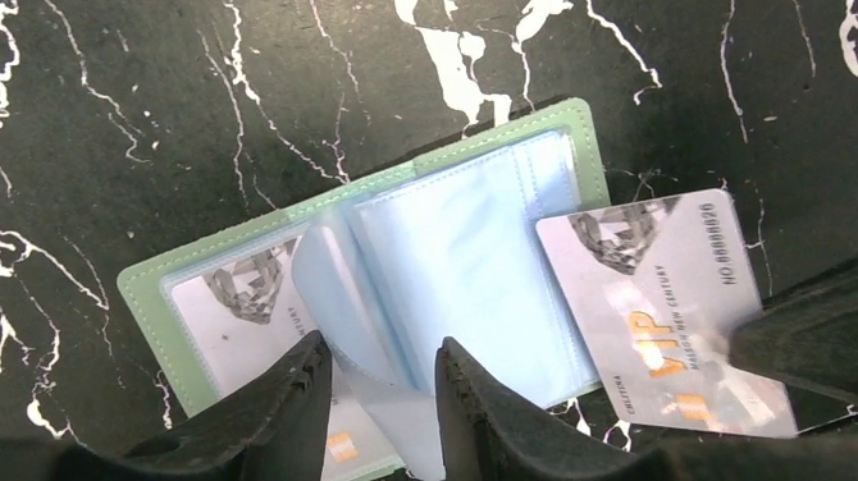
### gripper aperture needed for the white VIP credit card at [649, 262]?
The real-world width of the white VIP credit card at [649, 262] is close to 5 centimeters.

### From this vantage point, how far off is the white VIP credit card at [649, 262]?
The distance between the lens and the white VIP credit card at [649, 262] is 15 centimeters.

